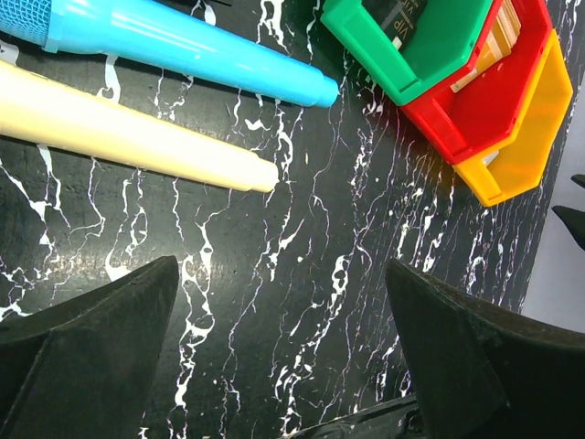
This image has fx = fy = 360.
Operator: Would a gripper nudging the blue tube @ 143,31 straight to the image's vertical midline push it right or left?
A: right B: left
Robot: A: right
Operator: If this photo were mirrored horizontally, which would appear on the left, the cream tube @ 43,110 or the blue tube @ 143,31?
A: the blue tube B: the cream tube
Robot: A: the blue tube
Operator: Which way should the cream tube @ 43,110 slide to reach the farther side edge of the photo, right or left?
A: left B: right
Robot: B: right
